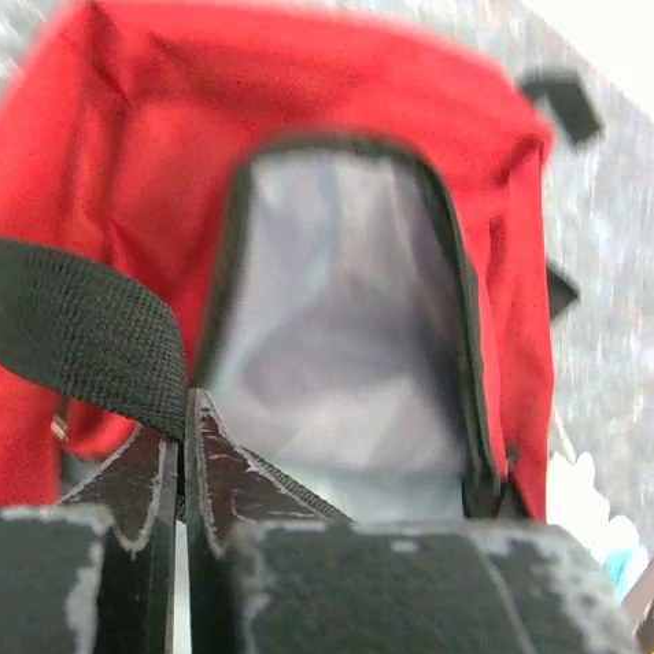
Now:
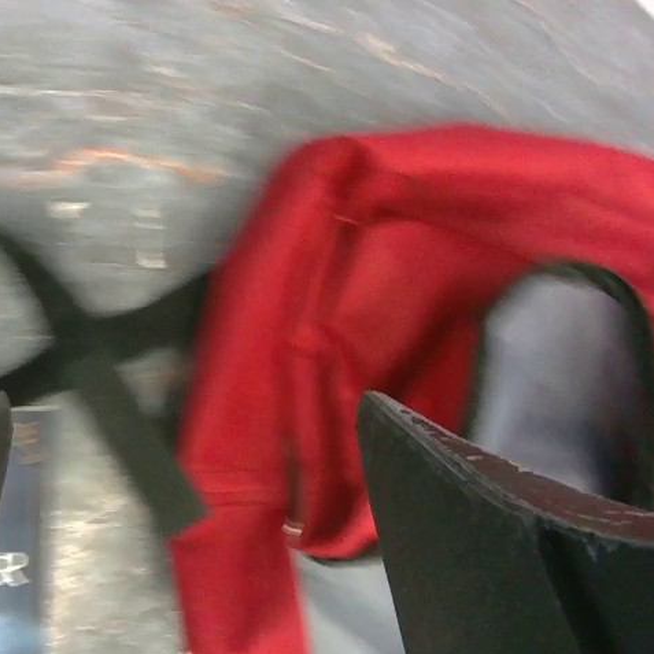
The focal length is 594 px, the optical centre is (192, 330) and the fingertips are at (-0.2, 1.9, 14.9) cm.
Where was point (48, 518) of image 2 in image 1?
out of view
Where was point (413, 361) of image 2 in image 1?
[193, 255]
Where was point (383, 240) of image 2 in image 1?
[157, 125]
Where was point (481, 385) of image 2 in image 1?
[240, 246]
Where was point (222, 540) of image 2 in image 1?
out of view
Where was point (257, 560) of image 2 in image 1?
[22, 465]
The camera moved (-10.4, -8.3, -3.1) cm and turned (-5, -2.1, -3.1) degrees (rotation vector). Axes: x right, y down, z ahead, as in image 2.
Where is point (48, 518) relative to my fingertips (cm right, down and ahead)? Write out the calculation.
Match in image 1: out of view, so can't triangulate
Depth ≈ 28.2 cm
Right of the camera = (x - centre x) * depth / focal length = (48 - 192) * 28.2 / 594 = -6.8 cm
Down from the camera = (y - centre y) * depth / focal length = (518 - 330) * 28.2 / 594 = 8.9 cm
From the fingertips = (right, down, depth) - fingertips = (-6.8, 8.9, 28.2) - (-0.2, 1.9, 14.9) = (-6.6, 7.0, 13.3) cm
Between the fingers? no
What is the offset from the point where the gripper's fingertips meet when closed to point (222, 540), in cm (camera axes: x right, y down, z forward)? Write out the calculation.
Match in image 1: out of view, so can't triangulate
Depth ≈ 28.1 cm
Right of the camera = (x - centre x) * depth / focal length = (222 - 192) * 28.1 / 594 = 1.4 cm
Down from the camera = (y - centre y) * depth / focal length = (540 - 330) * 28.1 / 594 = 9.9 cm
From the fingertips = (right, down, depth) - fingertips = (1.4, 9.9, 28.1) - (-0.2, 1.9, 14.9) = (1.6, 8.0, 13.2) cm
Between the fingers? no
